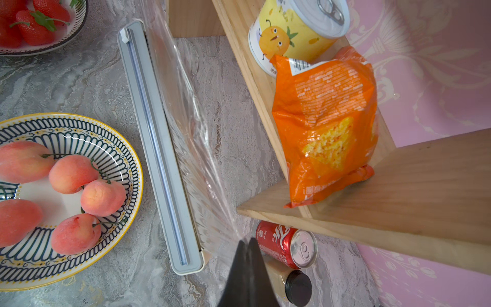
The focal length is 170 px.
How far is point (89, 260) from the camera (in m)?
0.228
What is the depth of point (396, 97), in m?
0.300
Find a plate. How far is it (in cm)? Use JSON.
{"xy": [77, 139], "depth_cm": 26.8}
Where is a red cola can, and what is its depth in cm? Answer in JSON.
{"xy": [290, 244], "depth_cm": 26.6}
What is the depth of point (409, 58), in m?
0.270
